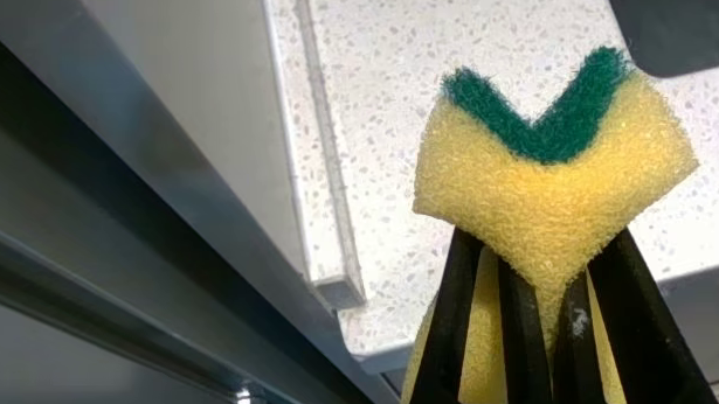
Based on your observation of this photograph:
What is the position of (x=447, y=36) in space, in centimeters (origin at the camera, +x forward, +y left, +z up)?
(39.5, -4.8, 8.7)

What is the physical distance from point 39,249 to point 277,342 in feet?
0.71

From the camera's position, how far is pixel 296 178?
0.33 meters

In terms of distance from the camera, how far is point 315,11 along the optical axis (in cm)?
41.5

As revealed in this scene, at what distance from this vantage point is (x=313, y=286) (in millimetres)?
313

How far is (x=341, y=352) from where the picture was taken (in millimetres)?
377

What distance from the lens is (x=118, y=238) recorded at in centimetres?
23.1

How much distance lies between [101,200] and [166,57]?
0.173 ft

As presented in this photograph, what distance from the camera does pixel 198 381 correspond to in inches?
12.27

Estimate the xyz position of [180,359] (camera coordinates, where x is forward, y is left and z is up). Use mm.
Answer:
(289, 63, -57)

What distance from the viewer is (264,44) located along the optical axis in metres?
0.34

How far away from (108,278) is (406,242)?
162 mm

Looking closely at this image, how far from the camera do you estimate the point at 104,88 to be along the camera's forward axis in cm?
16.7

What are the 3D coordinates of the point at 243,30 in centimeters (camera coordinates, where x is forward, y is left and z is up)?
(30.3, 4.3, 6.6)

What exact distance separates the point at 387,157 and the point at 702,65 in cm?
37.5

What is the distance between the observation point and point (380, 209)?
36.4 centimetres
